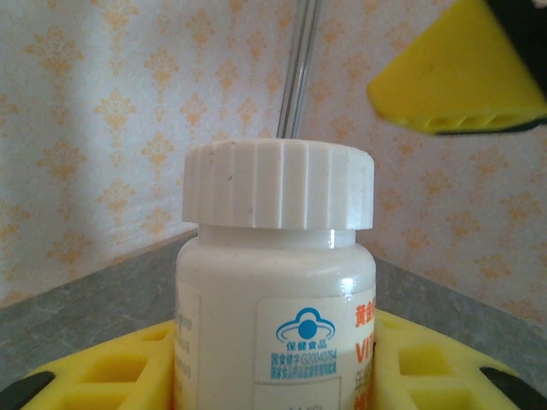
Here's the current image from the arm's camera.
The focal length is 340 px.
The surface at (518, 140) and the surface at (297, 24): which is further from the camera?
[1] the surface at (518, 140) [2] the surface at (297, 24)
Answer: 2
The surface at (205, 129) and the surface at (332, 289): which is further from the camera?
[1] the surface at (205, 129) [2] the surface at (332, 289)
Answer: 1
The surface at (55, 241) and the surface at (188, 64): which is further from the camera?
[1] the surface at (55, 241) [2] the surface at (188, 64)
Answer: 2
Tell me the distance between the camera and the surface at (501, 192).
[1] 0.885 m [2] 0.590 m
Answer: 2
